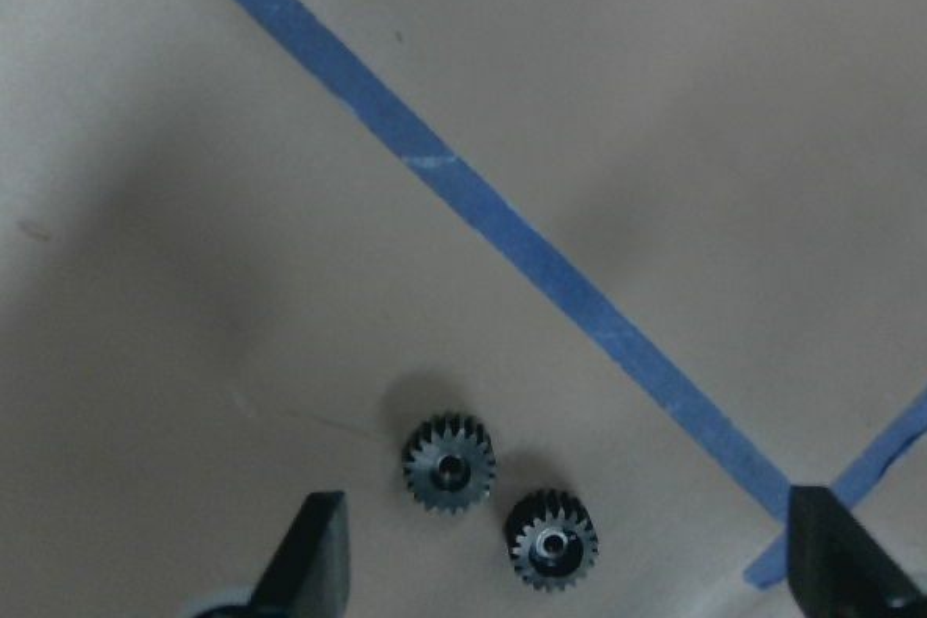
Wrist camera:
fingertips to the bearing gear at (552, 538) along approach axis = 1.7 cm
